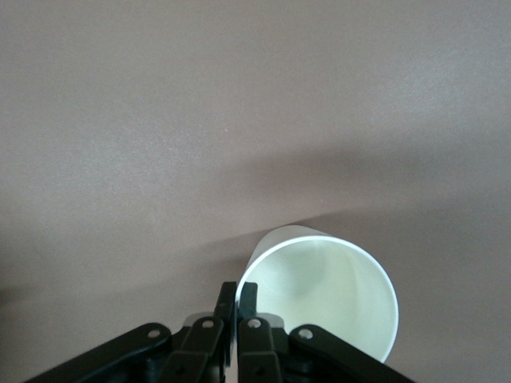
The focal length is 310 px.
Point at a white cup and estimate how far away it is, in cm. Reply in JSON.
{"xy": [314, 278], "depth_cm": 22.0}
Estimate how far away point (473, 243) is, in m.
0.22
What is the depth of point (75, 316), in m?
0.23
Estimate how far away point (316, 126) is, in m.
0.21
